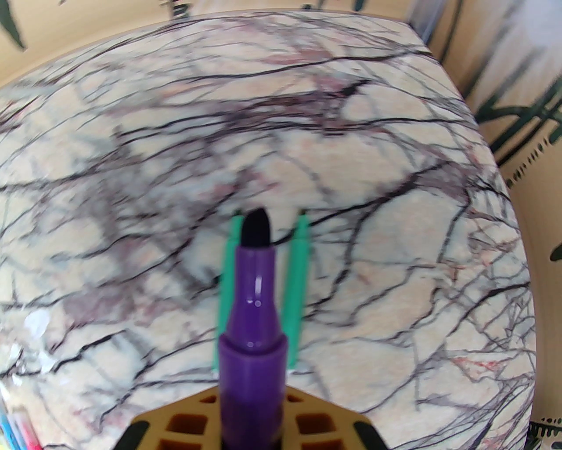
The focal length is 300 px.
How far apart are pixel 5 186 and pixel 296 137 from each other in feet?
1.063

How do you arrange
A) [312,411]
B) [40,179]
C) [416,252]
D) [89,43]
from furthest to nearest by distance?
[89,43], [40,179], [416,252], [312,411]

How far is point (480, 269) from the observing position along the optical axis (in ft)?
0.701

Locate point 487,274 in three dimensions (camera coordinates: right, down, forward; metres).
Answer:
(0.228, 0.045, 0.212)

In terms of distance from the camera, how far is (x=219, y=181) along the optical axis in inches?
9.37

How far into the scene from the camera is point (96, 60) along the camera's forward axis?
0.298 metres

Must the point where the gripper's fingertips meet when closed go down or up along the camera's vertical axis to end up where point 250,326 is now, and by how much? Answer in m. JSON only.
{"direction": "up", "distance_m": 0.031}

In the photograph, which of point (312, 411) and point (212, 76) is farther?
point (212, 76)

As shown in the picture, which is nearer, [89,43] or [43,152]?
[43,152]

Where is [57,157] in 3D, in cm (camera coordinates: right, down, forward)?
(-20.4, -7.4, 24.9)

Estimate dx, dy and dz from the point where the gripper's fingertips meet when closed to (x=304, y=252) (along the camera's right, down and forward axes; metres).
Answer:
(0.034, -0.032, 0.117)

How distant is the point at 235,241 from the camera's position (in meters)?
0.212

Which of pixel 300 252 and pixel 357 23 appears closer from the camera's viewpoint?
pixel 300 252

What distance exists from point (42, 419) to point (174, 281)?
0.200 metres

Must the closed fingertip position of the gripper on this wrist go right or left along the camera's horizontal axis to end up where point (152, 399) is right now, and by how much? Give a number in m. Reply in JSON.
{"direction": "left", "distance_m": 0.078}

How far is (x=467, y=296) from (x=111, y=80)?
0.437m

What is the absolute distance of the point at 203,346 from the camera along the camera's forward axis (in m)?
0.198

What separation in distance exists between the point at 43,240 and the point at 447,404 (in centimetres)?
39.6

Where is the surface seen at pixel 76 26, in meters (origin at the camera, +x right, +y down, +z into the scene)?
(-0.265, -0.302, 0.294)

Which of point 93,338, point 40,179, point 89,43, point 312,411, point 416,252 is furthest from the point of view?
point 89,43

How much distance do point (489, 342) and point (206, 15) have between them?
52.4 cm

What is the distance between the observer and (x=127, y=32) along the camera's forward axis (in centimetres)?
31.7

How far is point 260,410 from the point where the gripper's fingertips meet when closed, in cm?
4.2

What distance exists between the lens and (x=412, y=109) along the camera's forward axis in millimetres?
269

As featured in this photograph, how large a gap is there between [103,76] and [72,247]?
21.2 cm

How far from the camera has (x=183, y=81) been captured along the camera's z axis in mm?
276

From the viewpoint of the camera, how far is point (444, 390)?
0.593 feet
